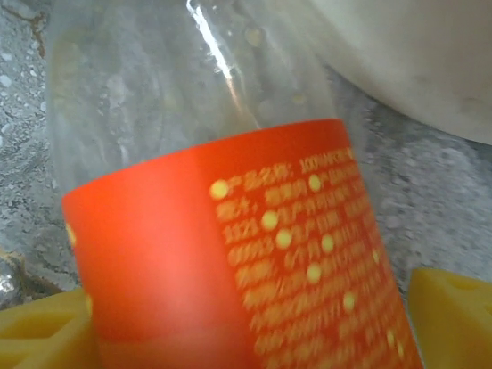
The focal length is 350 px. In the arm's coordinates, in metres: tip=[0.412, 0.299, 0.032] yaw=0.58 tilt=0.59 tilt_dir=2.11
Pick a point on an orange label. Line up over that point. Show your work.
Orange label: at (231, 253)
Where the gripper would land: (279, 287)
Gap right in the picture: about -0.009 m
Gap up in the picture: about 0.014 m
Picture right, in the arm's axes = (cos(yaw), sin(yaw)) = (cos(0.58), sin(0.58)) = (0.836, 0.548)
Picture up, in the arm's axes = (-sin(yaw), cos(yaw)) = (-0.548, 0.836)
Move = gap right * picture right + gap up * picture up = -0.009 * (0.836, 0.548) + 0.014 * (-0.548, 0.836) = (-0.015, 0.007) m
Target = tip + move = (0.412, 0.299) + (-0.015, 0.007) = (0.397, 0.306) m
Distance to move = sqrt((-0.015)^2 + 0.007^2) = 0.017 m
Already lined up (within 0.02 m)? 0.017 < 0.02, so yes
